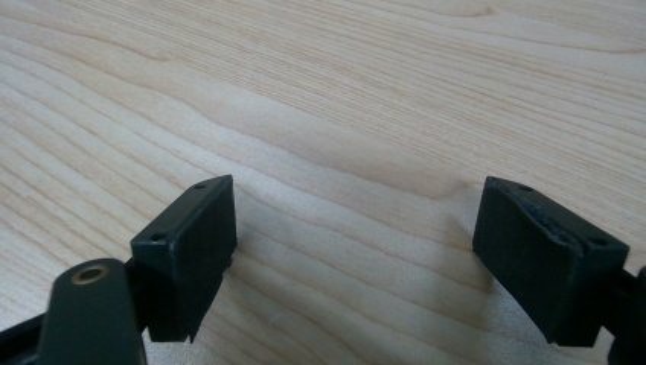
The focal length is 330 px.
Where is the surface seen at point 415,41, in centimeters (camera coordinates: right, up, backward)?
(4.2, 6.3, -14.8)

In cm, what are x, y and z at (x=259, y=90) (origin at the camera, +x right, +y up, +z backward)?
(-2.6, 3.8, -13.6)

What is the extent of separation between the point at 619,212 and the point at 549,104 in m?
0.047

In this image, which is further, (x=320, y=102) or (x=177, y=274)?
(x=320, y=102)

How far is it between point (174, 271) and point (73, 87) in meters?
0.122

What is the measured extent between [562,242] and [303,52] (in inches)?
4.76

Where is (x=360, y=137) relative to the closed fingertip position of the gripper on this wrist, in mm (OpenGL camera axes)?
(5, 23, -12)

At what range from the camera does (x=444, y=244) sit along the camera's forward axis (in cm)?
10.6

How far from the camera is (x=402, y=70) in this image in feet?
0.460

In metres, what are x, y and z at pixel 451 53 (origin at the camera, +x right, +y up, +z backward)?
(0.057, 0.056, -0.145)

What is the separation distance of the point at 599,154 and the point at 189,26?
179mm

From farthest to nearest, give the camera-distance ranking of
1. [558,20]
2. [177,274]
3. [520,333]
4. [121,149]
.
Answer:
[558,20] > [121,149] > [520,333] > [177,274]

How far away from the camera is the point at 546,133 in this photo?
4.92 inches

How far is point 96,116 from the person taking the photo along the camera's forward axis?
13.1 centimetres

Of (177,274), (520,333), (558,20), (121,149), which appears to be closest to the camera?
(177,274)

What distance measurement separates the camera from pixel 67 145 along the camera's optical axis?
0.125 meters

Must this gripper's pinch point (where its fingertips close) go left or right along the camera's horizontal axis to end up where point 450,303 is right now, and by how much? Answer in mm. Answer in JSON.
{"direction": "right", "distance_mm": 29}

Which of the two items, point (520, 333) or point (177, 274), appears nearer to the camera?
point (177, 274)

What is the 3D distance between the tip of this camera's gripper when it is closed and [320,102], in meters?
0.044

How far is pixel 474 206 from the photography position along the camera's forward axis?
112 mm

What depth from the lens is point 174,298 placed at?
0.209 feet

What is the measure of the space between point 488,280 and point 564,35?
0.405ft

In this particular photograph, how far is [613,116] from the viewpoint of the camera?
12.8 centimetres

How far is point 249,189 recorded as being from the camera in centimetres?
11.5

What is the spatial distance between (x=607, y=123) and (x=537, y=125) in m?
0.027

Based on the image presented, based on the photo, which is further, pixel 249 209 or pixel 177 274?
pixel 249 209

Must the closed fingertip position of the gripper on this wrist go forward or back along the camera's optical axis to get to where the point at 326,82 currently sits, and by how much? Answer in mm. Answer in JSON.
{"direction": "forward", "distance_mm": 25}
